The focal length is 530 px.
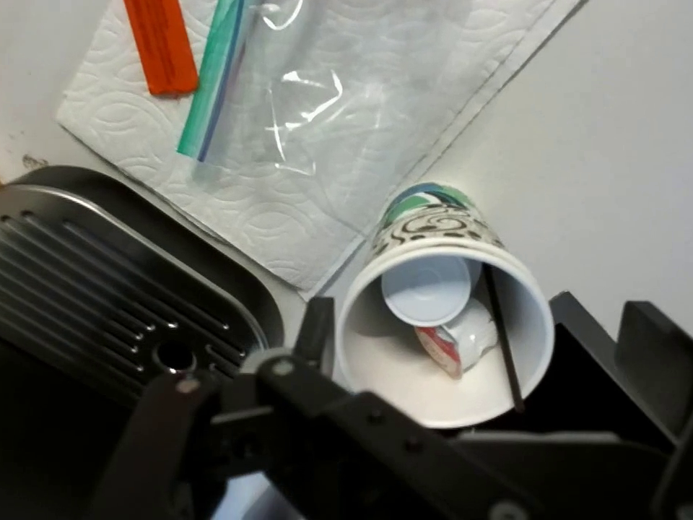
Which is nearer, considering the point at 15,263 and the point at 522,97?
the point at 522,97

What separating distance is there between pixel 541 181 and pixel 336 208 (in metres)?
0.119

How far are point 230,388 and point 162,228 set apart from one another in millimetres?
221

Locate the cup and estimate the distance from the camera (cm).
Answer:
(440, 223), 22.7 cm

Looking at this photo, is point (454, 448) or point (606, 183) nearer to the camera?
point (454, 448)

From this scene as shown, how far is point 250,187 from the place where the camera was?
0.314 meters

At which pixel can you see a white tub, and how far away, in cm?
[426, 291], 21.8 cm

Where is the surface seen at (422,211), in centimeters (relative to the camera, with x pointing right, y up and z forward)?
(3.6, 2.3, 24.8)

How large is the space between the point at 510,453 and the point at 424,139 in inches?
8.89

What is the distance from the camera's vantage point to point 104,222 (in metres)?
0.296

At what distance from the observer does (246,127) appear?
0.298 meters

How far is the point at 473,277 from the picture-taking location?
0.227 meters

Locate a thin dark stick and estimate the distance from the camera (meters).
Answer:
(503,339), 0.235 meters

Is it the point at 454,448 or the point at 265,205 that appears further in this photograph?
the point at 265,205

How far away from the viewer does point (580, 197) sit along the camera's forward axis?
29.9 cm

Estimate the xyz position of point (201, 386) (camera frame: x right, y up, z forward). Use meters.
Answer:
(-0.029, -0.026, 0.108)

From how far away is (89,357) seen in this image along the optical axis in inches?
13.27

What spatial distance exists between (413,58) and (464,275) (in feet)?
0.417

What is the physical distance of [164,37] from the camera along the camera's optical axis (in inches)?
11.05

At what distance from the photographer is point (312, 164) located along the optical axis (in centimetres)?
30.4
